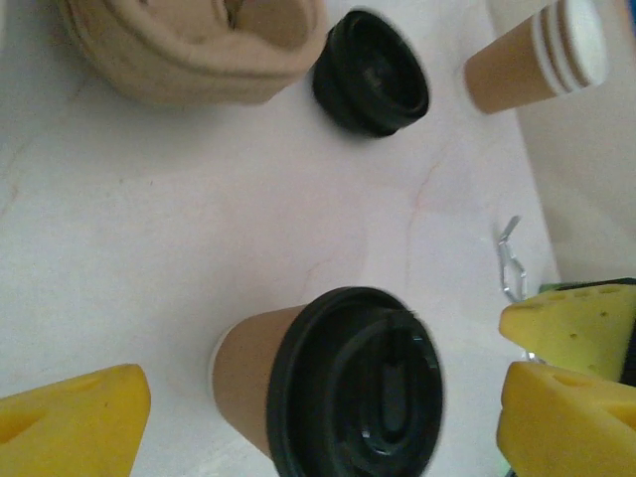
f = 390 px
Consider two claims. First: the cup near 553,55 is farther from the lens than the black lid near 354,399. Second: the black lid near 354,399 is farther from the lens than the cup near 553,55. Which one is correct, the second claim or the first claim?
A. the first claim
B. the second claim
A.
After rotating the image a quarter turn to the right, would the black lid near 354,399 sit above or below the cup near 553,55?
A. above
B. below
A.
To crop the cup near 553,55 out of this picture while leaving the black lid near 354,399 in, which edge, right or left, should the crop come from?
A. right
B. left
A.
